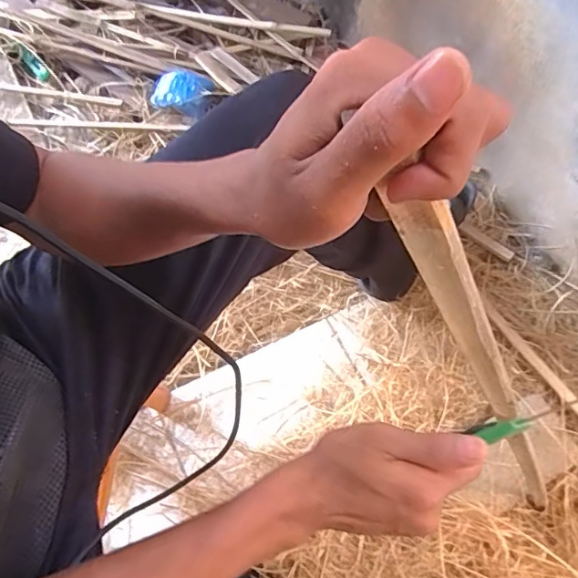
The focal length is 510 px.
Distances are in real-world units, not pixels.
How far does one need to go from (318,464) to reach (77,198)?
23.0cm

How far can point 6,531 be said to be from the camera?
0.332 m

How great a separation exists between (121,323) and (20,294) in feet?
0.294

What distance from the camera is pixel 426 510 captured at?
0.299 metres

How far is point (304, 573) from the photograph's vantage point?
2.049ft

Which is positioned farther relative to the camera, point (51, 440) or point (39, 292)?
point (39, 292)

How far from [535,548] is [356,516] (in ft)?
1.502

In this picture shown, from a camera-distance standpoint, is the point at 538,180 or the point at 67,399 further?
the point at 538,180

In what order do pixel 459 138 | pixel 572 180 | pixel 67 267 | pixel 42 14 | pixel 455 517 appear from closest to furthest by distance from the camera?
pixel 459 138
pixel 67 267
pixel 455 517
pixel 572 180
pixel 42 14

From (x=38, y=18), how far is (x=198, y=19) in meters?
0.326

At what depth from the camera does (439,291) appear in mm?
256

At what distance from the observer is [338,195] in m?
0.171

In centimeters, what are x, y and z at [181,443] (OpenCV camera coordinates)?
(-15.9, 23.0, 75.2)

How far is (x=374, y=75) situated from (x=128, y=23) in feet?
3.638

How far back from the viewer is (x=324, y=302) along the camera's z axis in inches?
34.19

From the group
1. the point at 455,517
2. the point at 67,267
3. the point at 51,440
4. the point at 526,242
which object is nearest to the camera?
the point at 51,440

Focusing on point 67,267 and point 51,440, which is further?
point 67,267

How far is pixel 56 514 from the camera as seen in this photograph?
0.381 m

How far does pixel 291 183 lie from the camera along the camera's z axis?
183mm

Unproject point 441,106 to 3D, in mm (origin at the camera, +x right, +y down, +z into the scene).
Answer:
(43, -51, 145)

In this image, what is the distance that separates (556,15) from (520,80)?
0.353ft

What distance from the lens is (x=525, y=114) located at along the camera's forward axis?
80.0 centimetres

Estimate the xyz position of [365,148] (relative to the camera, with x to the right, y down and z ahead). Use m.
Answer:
(0.023, -0.043, 0.157)
